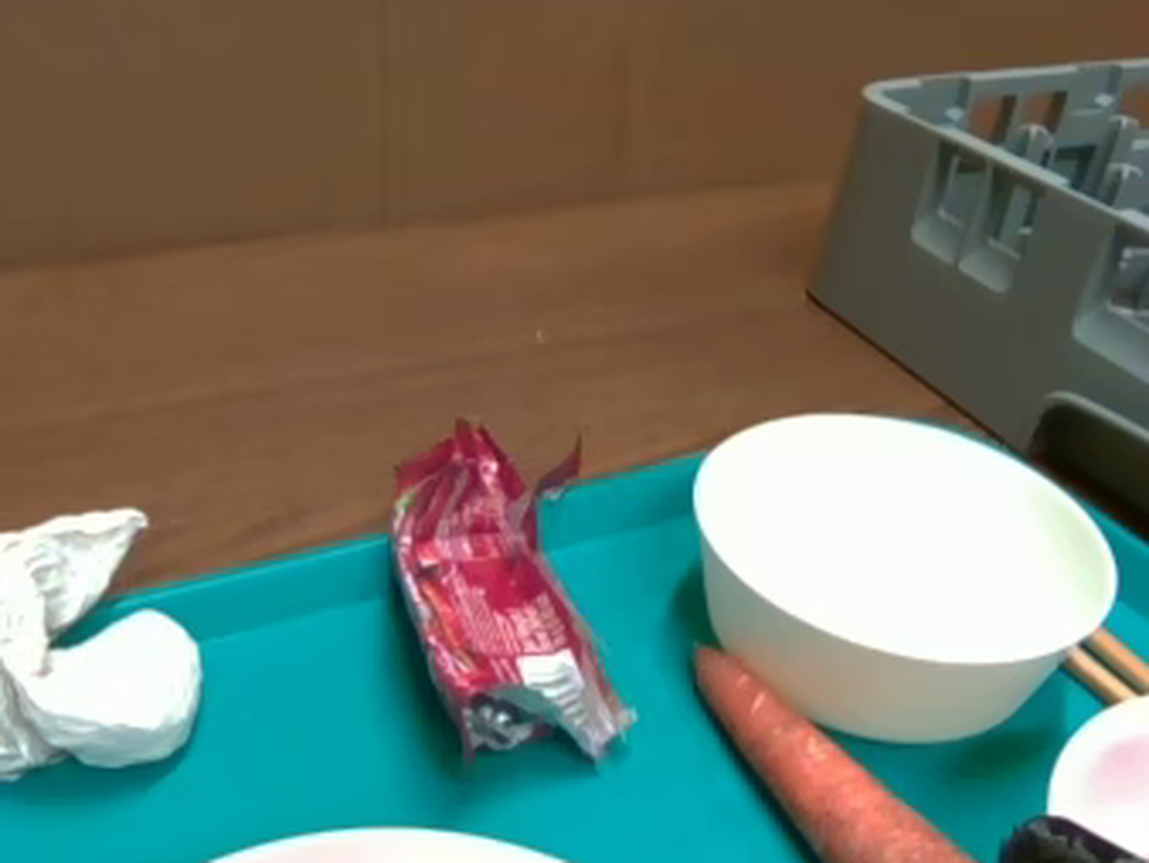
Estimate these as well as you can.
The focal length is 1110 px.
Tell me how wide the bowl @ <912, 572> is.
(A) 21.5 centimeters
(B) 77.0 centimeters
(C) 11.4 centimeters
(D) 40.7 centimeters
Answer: C
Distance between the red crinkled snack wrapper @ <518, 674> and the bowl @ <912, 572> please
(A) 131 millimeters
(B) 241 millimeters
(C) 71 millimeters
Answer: A
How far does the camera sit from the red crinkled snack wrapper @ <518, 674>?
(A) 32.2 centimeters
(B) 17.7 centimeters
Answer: A
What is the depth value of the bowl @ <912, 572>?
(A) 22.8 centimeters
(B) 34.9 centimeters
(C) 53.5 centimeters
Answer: B
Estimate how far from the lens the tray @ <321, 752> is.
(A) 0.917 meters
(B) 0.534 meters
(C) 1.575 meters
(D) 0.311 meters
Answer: D
